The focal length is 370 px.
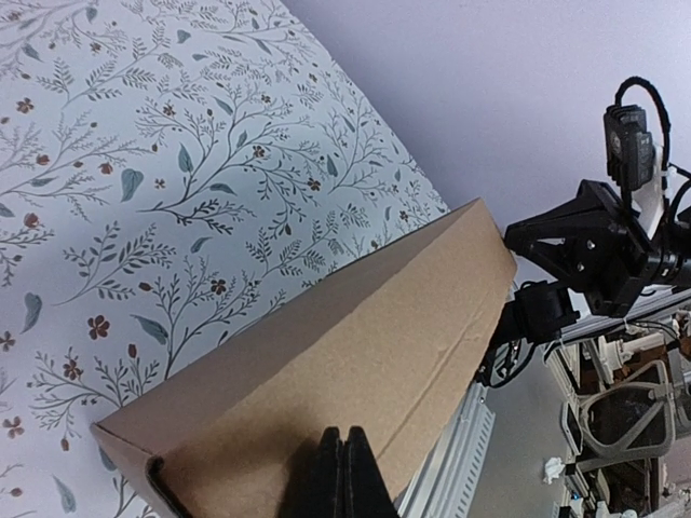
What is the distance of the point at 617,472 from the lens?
1212 mm

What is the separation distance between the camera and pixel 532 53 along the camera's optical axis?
0.485 meters

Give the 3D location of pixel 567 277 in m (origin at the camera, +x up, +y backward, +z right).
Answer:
(-0.018, -0.243, 0.170)

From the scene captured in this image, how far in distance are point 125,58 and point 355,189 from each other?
0.318 m

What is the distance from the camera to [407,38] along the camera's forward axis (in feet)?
1.852

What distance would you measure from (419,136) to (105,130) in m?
0.537

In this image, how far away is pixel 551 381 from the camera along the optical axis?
70.8 cm

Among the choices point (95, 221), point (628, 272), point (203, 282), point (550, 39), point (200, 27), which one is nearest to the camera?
point (628, 272)

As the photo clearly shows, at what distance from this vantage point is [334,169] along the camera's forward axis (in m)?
0.454

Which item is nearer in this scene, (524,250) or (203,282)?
(524,250)

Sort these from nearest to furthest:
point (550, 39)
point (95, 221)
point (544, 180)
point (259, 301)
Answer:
1. point (95, 221)
2. point (259, 301)
3. point (550, 39)
4. point (544, 180)

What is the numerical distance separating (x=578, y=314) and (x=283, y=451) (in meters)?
0.486

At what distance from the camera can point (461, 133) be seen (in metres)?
0.615

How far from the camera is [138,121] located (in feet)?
0.947

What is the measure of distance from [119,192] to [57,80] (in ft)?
0.442

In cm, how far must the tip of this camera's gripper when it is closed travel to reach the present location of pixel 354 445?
1.4

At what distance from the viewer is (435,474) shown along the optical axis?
0.366 m

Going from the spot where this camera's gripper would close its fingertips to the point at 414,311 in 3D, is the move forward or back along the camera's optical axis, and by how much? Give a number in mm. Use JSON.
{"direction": "forward", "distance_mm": 55}

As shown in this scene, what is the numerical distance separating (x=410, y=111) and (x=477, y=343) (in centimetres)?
55.9

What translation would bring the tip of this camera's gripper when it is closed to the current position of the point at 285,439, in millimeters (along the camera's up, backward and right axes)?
(3, 3, -15)

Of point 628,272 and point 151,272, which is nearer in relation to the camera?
point 628,272

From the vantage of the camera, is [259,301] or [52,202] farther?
[259,301]

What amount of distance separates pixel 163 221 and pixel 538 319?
0.473 meters

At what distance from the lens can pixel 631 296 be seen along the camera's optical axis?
0.677 ft

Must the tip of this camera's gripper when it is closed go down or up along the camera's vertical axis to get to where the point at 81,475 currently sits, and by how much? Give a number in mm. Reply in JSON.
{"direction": "down", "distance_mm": 88}

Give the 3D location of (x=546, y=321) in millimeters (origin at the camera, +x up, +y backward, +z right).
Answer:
(-93, -450, 283)

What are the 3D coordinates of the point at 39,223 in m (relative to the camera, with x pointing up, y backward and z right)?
(0.022, -0.203, -0.218)
